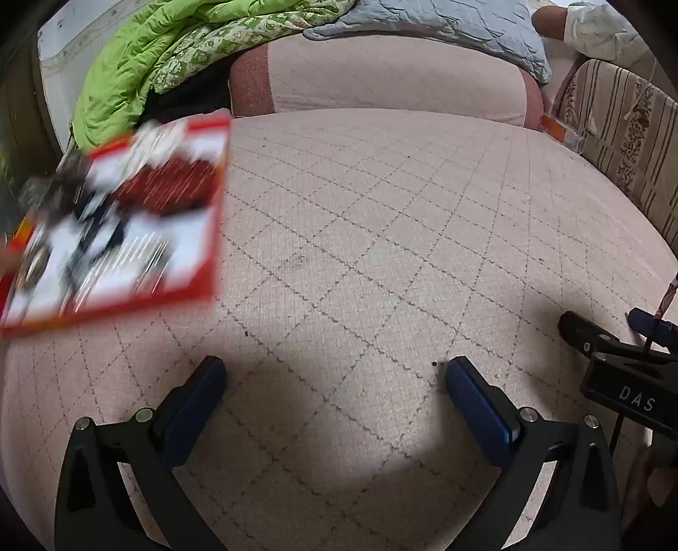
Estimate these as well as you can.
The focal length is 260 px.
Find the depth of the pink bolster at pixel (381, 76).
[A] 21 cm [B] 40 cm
B
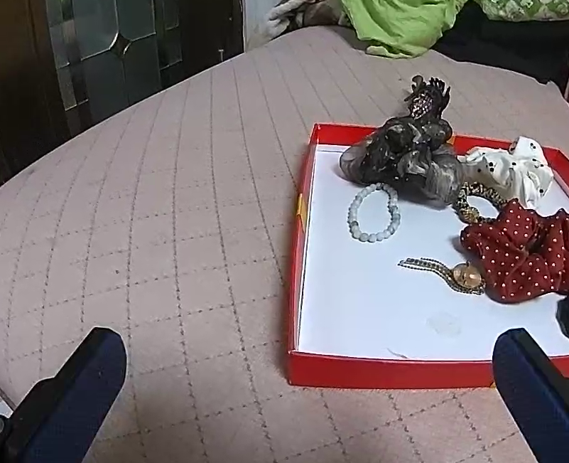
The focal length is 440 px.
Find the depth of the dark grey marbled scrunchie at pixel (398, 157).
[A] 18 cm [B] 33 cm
B
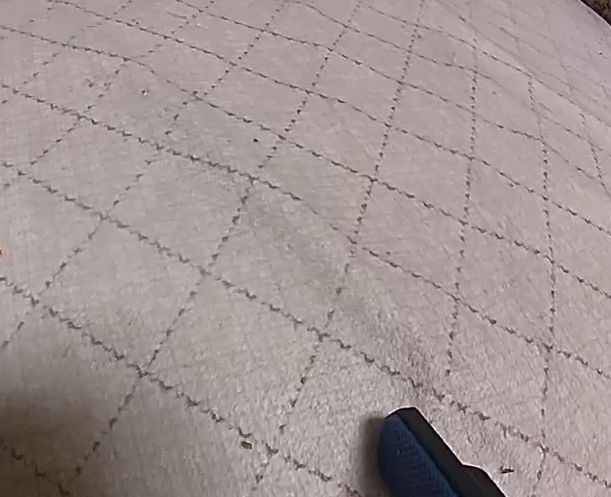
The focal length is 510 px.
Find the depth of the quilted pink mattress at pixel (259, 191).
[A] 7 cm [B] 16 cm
B
